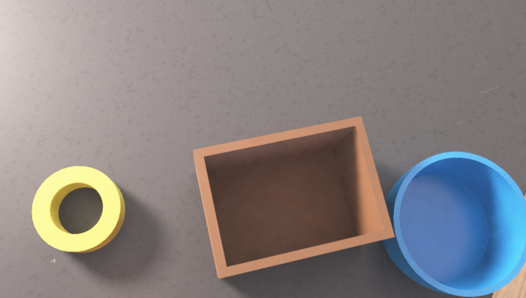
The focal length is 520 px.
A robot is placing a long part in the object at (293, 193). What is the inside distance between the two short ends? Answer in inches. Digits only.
3.5
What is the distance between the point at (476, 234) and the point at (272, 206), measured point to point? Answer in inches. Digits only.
5.6
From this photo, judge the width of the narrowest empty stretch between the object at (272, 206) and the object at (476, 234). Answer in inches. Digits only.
0.4
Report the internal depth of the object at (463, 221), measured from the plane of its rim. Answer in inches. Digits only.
1.5
